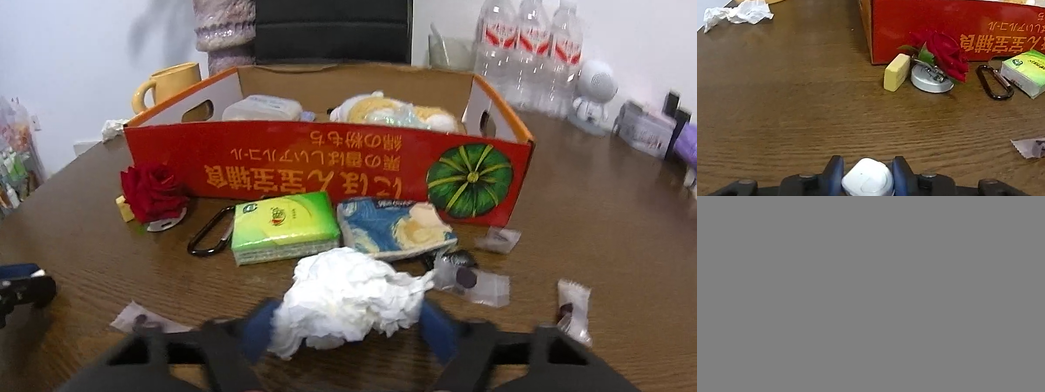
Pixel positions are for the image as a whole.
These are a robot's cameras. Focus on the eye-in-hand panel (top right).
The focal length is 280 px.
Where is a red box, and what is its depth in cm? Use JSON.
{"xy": [982, 32], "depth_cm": 26.2}
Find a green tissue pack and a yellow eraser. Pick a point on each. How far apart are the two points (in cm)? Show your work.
Green tissue pack: pixel (1032, 73), depth ≈ 23.4 cm
Yellow eraser: pixel (897, 72), depth ≈ 23.3 cm
Offset across the image ≈ 13.3 cm
Depth offset = 23.4 − 23.3 = 0.1 cm
Distance = √(offset across the image² + depth offset²) = √(13.3² + 0.1²) = 13.3 cm
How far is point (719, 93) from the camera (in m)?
0.24
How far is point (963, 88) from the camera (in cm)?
24.8
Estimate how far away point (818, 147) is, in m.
0.19
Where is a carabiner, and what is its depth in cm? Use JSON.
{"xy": [995, 82], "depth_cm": 25.6}
